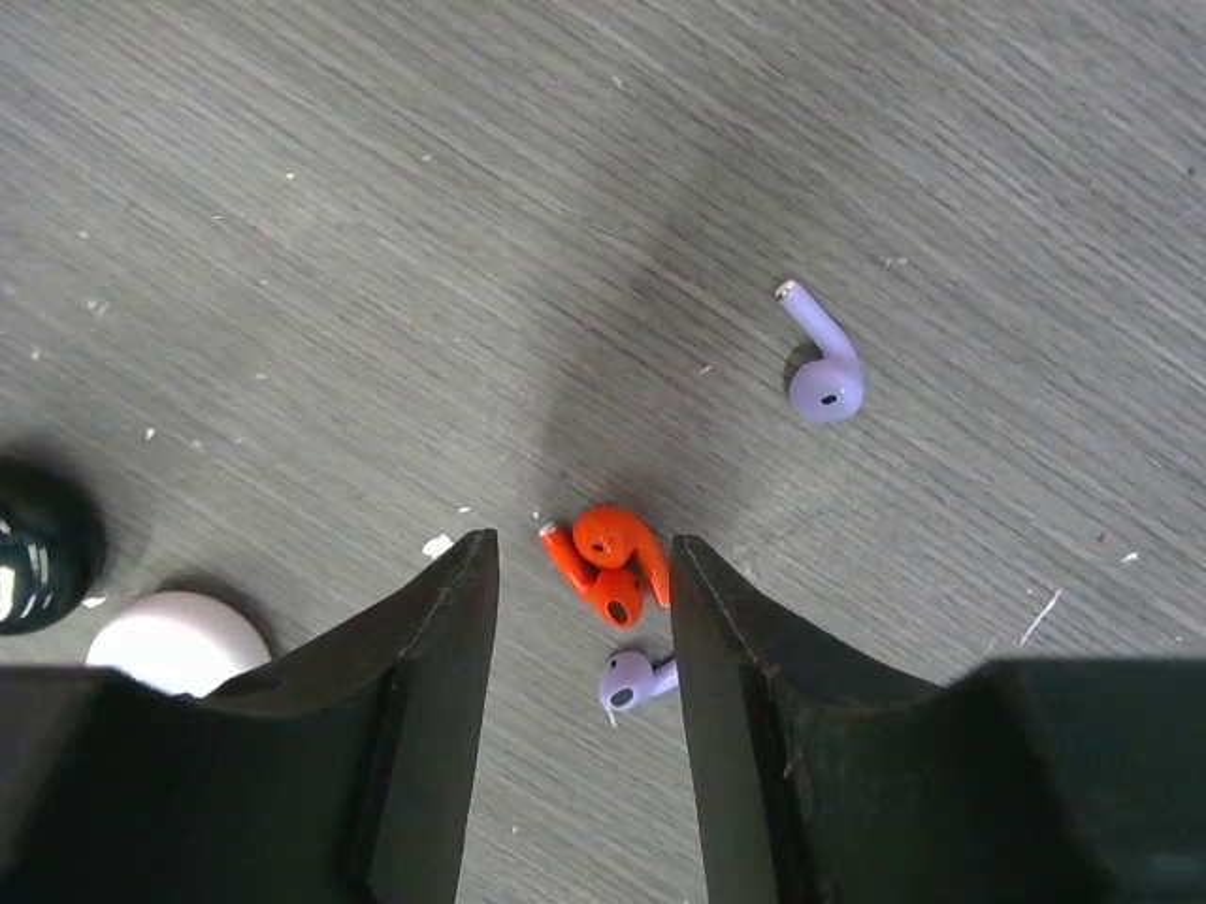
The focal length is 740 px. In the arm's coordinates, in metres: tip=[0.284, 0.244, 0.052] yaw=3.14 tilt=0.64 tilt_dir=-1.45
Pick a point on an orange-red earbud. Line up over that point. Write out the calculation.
Orange-red earbud: at (609, 535)
Where the gripper would land: (596, 500)
Gap right in the image ~ 0.003 m
Gap up in the image ~ -0.008 m
Image right, in the arm's axes = (cos(yaw), sin(yaw)) = (cos(3.14), sin(3.14)) = (-1.000, 0.002)
Image up, in the arm's axes = (-sin(yaw), cos(yaw)) = (-0.002, -1.000)
Move = gap right * image right + gap up * image up = 0.003 * (-1.000, 0.002) + (-0.008) * (-0.002, -1.000) = (-0.003, 0.008) m
New position = tip + move = (0.284, 0.244) + (-0.003, 0.008) = (0.281, 0.252) m
Distance to move = sqrt((-0.003)**2 + 0.008**2) = 0.009 m
Lined up to begin with (within 0.02 m)? 0.009 < 0.02, so yes
